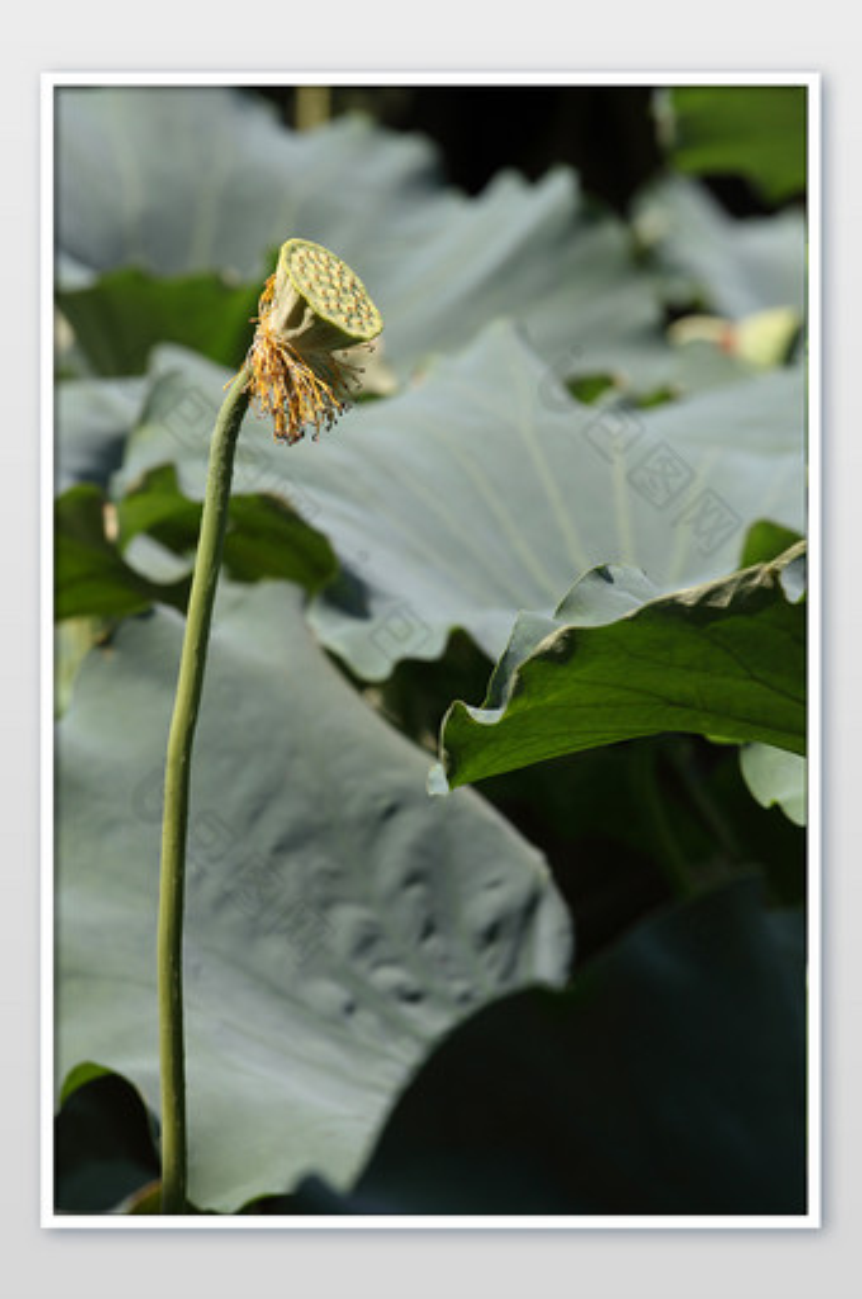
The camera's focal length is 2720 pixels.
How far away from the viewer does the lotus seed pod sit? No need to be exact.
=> approximately 36 in
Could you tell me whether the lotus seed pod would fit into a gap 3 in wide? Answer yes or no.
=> yes
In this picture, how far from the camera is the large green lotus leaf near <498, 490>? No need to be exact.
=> approximately 52 in
